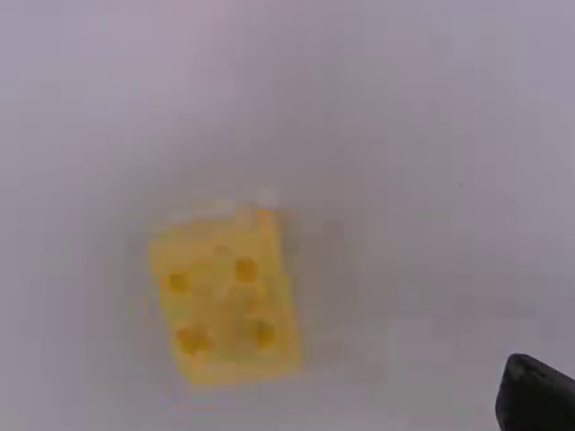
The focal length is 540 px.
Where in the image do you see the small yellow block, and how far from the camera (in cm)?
(223,297), 13.0 cm

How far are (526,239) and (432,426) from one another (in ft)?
0.20

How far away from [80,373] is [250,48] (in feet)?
0.36

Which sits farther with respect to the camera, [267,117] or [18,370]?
[18,370]

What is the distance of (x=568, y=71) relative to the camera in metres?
0.13

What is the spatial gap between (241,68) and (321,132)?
26mm

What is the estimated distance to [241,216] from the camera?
14.5 centimetres

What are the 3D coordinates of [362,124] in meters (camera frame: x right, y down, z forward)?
(0.019, -0.023, 0.137)

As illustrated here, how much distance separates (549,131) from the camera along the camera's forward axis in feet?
0.45

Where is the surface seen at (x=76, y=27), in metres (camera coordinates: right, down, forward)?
(-0.054, -0.048, 0.130)

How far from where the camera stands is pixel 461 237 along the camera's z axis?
0.479ft

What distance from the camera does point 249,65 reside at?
0.436 feet

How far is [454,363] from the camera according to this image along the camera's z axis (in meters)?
0.16

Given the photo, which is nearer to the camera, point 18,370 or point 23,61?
point 23,61

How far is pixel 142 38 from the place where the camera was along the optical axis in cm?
13.1

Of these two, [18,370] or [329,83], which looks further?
[18,370]

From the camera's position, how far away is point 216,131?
0.14m

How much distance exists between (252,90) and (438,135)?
0.05 meters
